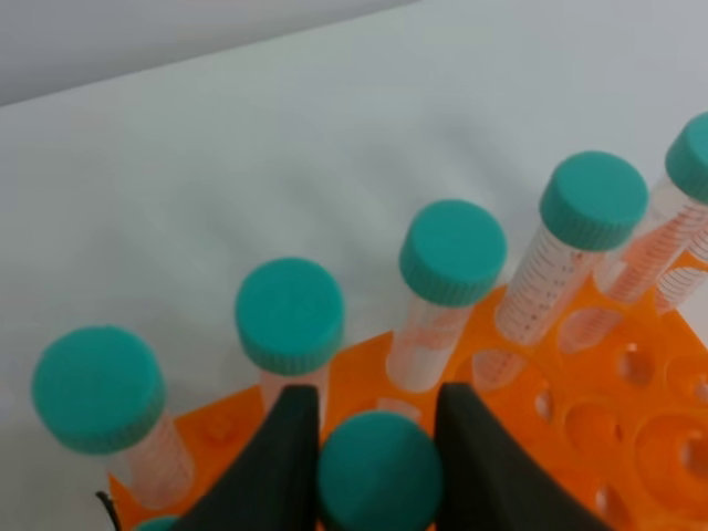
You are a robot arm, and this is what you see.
Query: In this picture, how far from the camera is point 241,116 (millimeters)?
Result: About 251mm.
Query: What is the Euclidean distance between point 618,351 and point 41,301 (millimeters)?
Result: approx 161mm
Query: Point 96,364 from point 597,346, distance (millimeters)?
Result: Looks like 134mm.
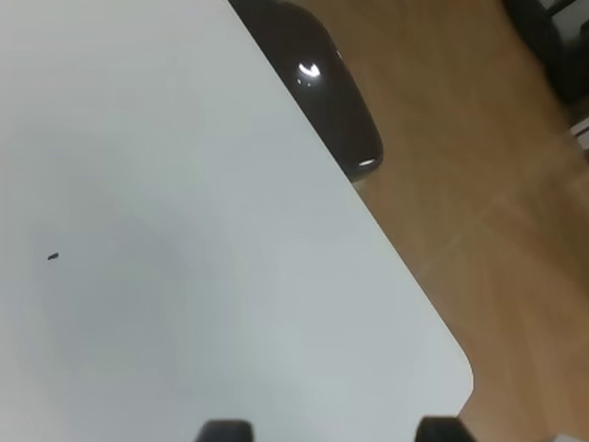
Query: In this picture, how far from the camera is point 523,15 (millimeters)?
Result: About 3052mm.
Query: What is the Euclidean distance between point 132,355 and the floor at 526,197 (millimeters)?
Result: approx 2148mm
Query: Point 543,12 from point 271,99, distance (millimeters)?
Result: Looks like 2784mm.
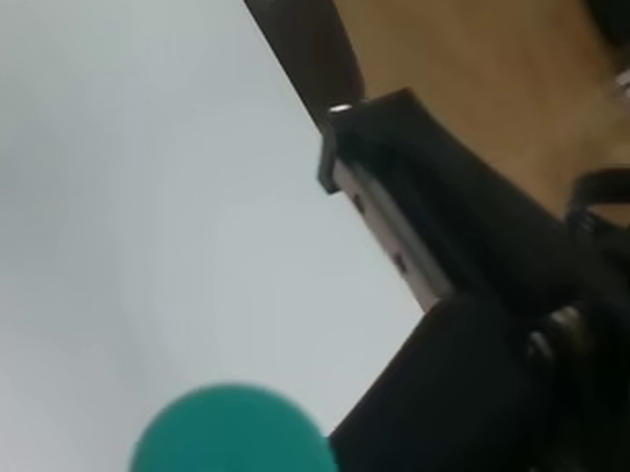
Query: In this picture, how far from the camera is point 96,65 (millimeters)?
Result: About 423mm.
Query: What is the Euclidean distance between point 23,379 and point 106,187 (millimeters)?
Result: approx 79mm
Query: Point 332,228 from point 330,384, distance (millimeters)?
Result: Looks like 67mm.
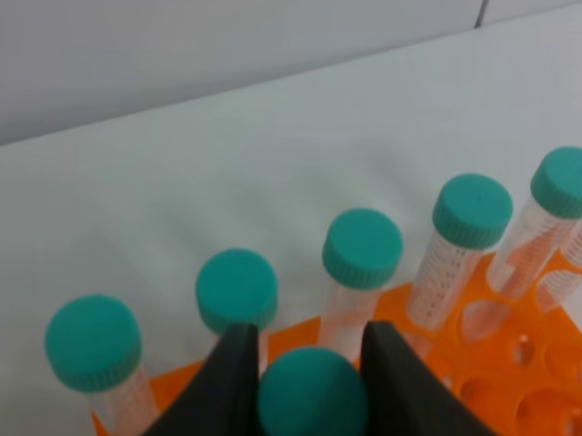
Query: In this picture, how far from the camera is point 562,394 (millimeters)?
Result: About 177mm.
Query: What is the Euclidean distance between point 195,246 and point 435,415 (millimeters)?
Result: approx 169mm
Query: Point 543,292 from point 562,394, distance (millimeters)?
Result: Looks like 43mm.
